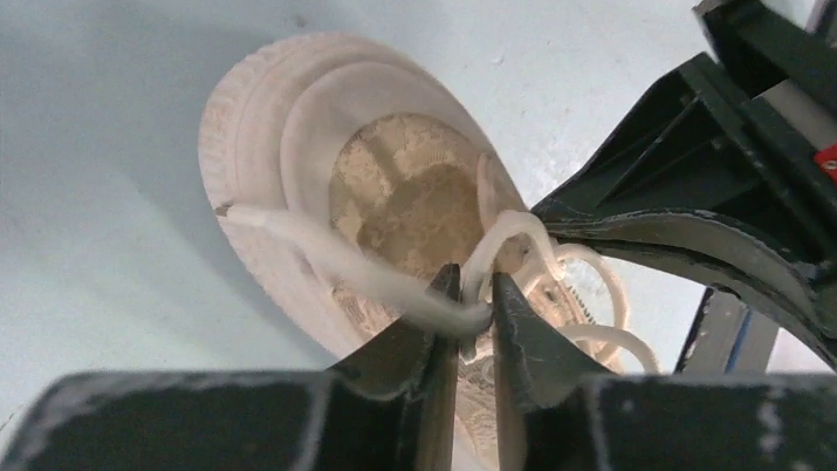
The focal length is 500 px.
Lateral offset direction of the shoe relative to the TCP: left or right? left
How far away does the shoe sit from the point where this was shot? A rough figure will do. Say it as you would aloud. fifteen centimetres
